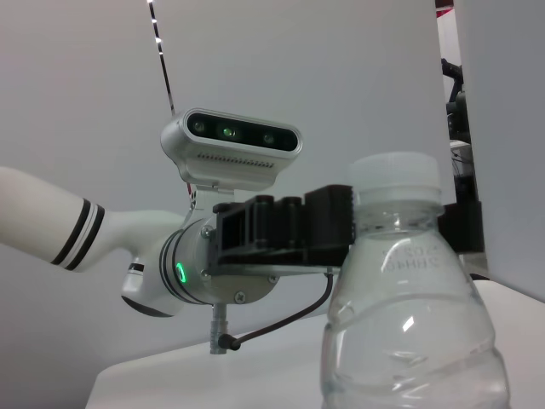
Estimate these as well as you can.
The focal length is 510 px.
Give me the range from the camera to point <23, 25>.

approx. 662 millimetres

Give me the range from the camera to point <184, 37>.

approx. 714 millimetres

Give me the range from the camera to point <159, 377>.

approx. 676 millimetres

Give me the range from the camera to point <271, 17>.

approx. 730 millimetres

